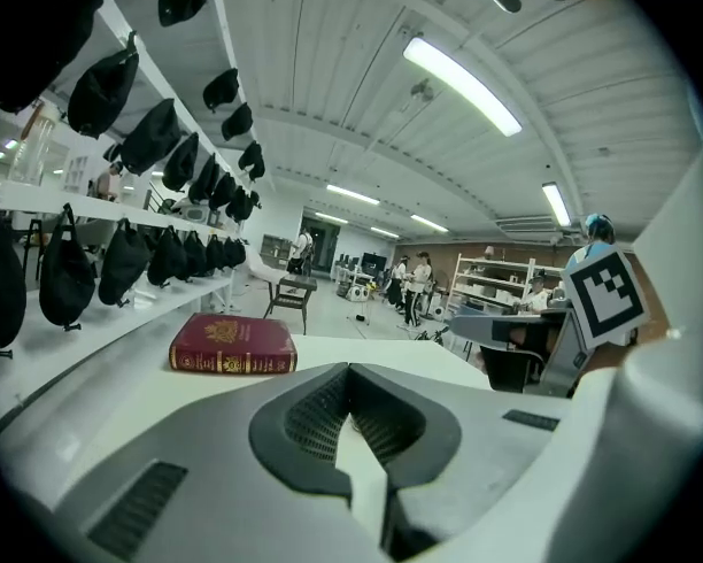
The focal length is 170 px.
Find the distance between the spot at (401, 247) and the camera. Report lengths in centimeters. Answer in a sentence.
The z-distance from the camera to the spot at (401, 247) is 536.3 centimeters.
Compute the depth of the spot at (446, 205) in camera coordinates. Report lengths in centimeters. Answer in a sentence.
The spot at (446, 205) is at a depth of 362.7 centimeters.
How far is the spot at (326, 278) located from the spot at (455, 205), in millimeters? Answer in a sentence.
The distance separating the spot at (326, 278) and the spot at (455, 205) is roughly 3879 millimeters.
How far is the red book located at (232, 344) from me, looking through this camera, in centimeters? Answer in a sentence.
The red book located at (232, 344) sits 26.4 centimeters from the camera.
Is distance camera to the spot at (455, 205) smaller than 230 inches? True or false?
True
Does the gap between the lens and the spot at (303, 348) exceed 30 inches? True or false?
False
